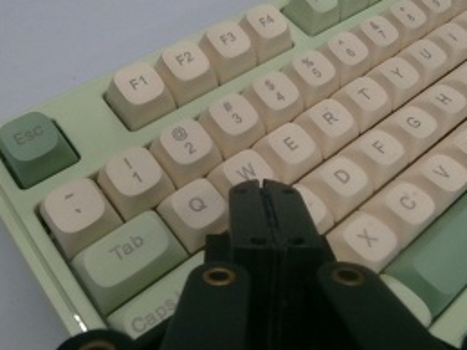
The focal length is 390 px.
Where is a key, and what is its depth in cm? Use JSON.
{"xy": [139, 251], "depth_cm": 10.6}
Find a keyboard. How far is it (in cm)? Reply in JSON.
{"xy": [395, 92], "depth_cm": 14.5}
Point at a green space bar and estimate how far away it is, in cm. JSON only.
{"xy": [451, 249], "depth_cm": 11.4}
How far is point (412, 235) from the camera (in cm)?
11.6
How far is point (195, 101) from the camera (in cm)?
13.8
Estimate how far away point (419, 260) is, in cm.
11.2
